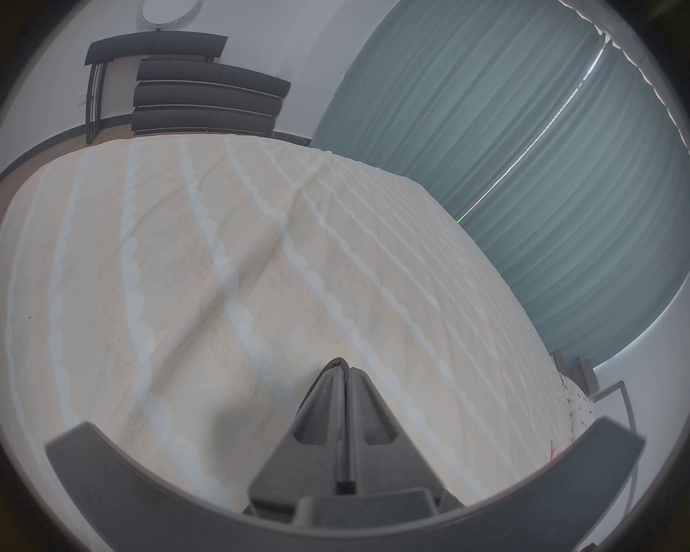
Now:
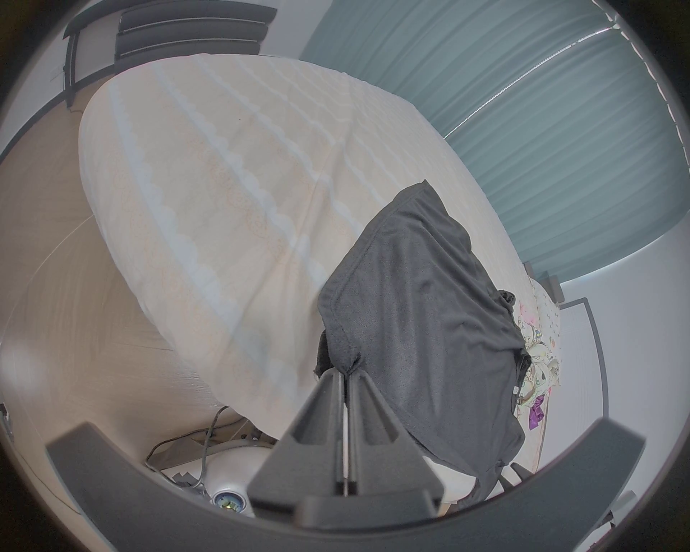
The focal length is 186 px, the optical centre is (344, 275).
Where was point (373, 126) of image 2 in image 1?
[323, 249]
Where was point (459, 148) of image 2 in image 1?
[477, 229]
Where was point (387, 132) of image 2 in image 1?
[357, 253]
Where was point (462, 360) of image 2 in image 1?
out of view
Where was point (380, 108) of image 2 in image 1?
[366, 199]
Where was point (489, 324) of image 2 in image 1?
out of view
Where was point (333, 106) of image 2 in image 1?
[236, 220]
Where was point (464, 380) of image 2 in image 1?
out of view
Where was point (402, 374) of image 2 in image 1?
out of view
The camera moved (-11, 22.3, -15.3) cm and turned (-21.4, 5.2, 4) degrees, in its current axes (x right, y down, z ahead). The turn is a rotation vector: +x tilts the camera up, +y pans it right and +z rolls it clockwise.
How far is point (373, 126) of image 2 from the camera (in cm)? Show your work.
Same point in image 1: (323, 249)
Lens distortion: too large to triangulate
Estimated depth ≈ 33.6 cm
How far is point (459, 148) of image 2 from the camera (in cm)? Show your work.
Same point in image 1: (477, 229)
Lens distortion: too large to triangulate
Estimated depth ≈ 113.5 cm
